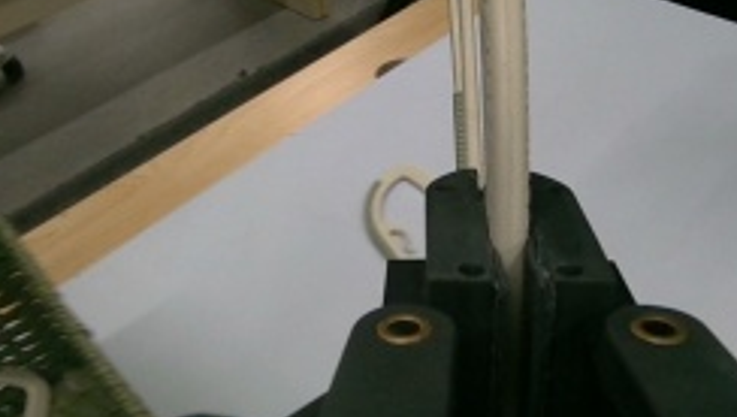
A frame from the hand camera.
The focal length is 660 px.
Along the viewing direction, how far away is the spot at pixel 563,13? Reply in plain English.
=> In camera coordinates, the spot at pixel 563,13 has a depth of 0.66 m.
The spot at pixel 397,80 vs the spot at pixel 345,261, which is nearer the lens? Reply in plain English.
=> The nearer to the camera, of the spot at pixel 397,80 and the spot at pixel 345,261, is the spot at pixel 345,261.
Looking at this photo, what's the depth of the spot at pixel 735,345? Reply in plain English.
=> Along the camera's viewing axis, the spot at pixel 735,345 is 0.38 m out.
Need to know how much deeper the spot at pixel 285,164 is than the spot at pixel 472,216. Reply in plain English.
=> Subtracting the depth of the spot at pixel 472,216 from that of the spot at pixel 285,164 gives 0.45 m.
Quick one: depth of the spot at pixel 46,379? Reply in plain English.
=> From the lens, the spot at pixel 46,379 is about 0.41 m away.
Let me check the distance from the spot at pixel 46,379 to the spot at pixel 735,345. Reply in plain English.
=> Going straight from the spot at pixel 46,379 to the spot at pixel 735,345 covers 0.42 m.
